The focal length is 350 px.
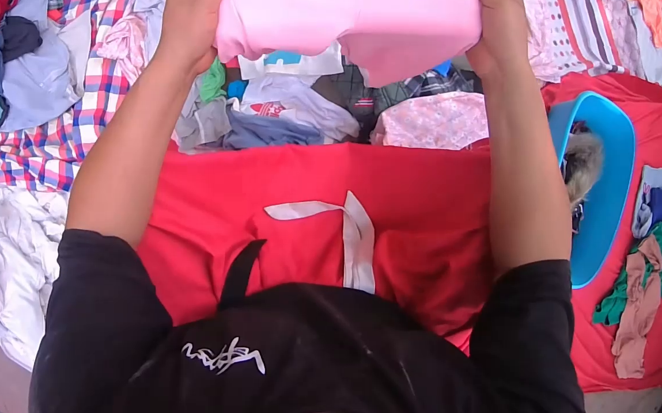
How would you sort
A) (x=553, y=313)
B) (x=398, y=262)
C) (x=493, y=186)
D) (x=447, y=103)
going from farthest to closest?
(x=447, y=103)
(x=398, y=262)
(x=493, y=186)
(x=553, y=313)

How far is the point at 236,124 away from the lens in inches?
30.16

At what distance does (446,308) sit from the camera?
1.558ft

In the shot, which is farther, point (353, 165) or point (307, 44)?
point (353, 165)

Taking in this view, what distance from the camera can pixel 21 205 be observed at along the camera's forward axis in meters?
0.889

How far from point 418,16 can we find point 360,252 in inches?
13.97

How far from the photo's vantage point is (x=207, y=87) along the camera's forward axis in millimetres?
810

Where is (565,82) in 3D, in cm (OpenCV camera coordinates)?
(67.9, -29.7, 79.1)

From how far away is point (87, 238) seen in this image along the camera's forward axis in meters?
0.323

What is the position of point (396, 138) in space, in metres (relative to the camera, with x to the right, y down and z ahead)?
(0.127, -0.125, 0.657)

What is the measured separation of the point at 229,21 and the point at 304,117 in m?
0.463

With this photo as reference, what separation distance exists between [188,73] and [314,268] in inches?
13.40

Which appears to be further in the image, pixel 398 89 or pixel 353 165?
pixel 398 89

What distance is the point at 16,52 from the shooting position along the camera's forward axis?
0.723 meters

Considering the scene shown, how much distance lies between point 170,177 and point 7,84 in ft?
3.273

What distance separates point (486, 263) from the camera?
16.74 inches

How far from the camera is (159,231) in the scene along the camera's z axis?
423 mm

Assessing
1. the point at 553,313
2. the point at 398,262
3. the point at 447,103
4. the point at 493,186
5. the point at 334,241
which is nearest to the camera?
the point at 553,313

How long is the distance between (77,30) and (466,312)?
4.145 feet

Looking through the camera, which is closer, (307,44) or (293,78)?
(307,44)

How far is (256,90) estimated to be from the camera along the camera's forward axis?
76.6 cm

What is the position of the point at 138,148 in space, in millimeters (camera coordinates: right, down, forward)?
(-196, -54, 320)

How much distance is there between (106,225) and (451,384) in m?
0.376
